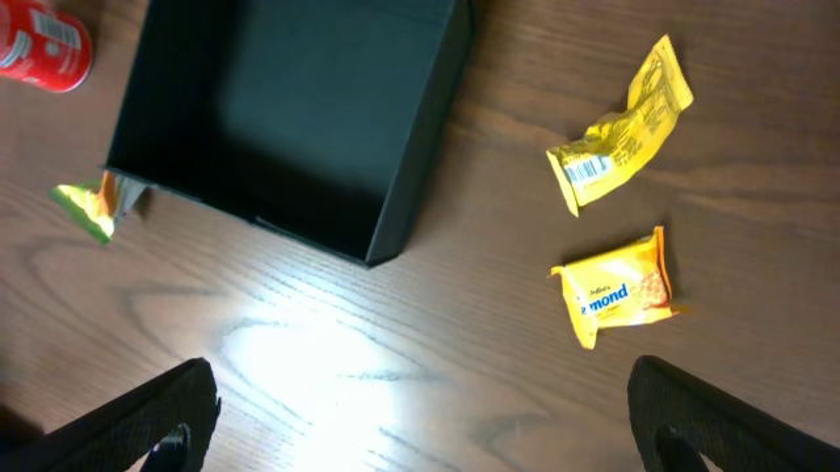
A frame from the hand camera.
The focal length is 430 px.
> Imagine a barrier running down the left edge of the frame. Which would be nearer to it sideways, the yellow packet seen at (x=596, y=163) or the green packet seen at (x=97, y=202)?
the green packet
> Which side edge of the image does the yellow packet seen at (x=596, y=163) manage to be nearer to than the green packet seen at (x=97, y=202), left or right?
right
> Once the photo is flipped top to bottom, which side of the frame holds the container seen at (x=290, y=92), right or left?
left
